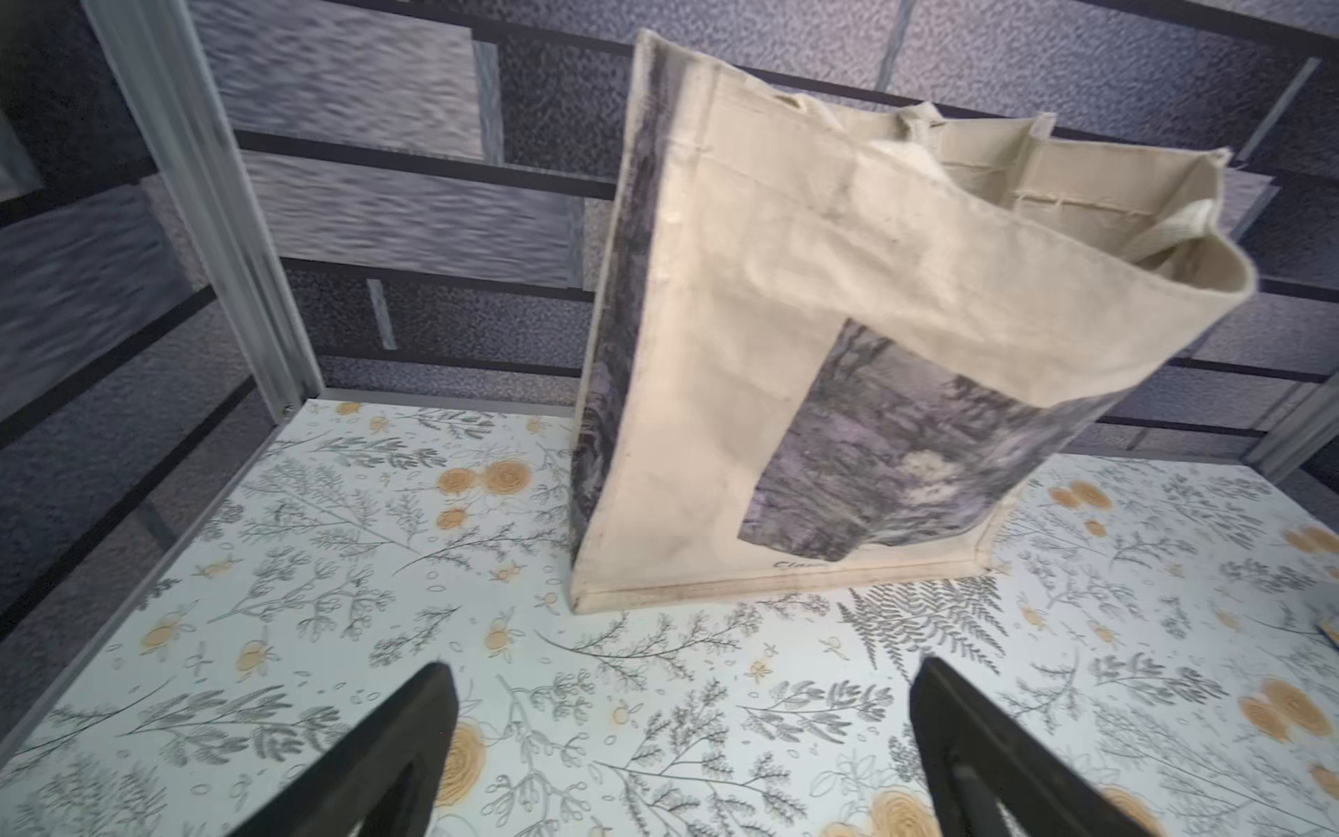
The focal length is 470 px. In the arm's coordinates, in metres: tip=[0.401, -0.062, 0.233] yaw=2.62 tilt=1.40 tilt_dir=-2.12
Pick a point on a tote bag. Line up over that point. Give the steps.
Tote bag: at (832, 362)
Going straight down, the gripper lands: below the picture
Gap right in the picture ≈ 0.068 m
Gap up in the picture ≈ 0.130 m
Picture right, in the arm's axes = (cos(yaw), sin(yaw)) = (cos(2.62), sin(2.62)) = (-0.867, 0.498)
Picture up, in the arm's axes = (-sin(yaw), cos(yaw)) = (-0.498, -0.867)
Move = gap right * picture right + gap up * picture up = 0.068 * (-0.867, 0.498) + 0.130 * (-0.498, -0.867) = (-0.124, -0.079) m
New position = tip + move = (0.401, -0.062) + (-0.124, -0.079) = (0.277, -0.141) m
Length of the move = sqrt((-0.124)^2 + (-0.079)^2) = 0.147 m
Already lined up (within 0.02 m)? 0.147 >= 0.02, so no
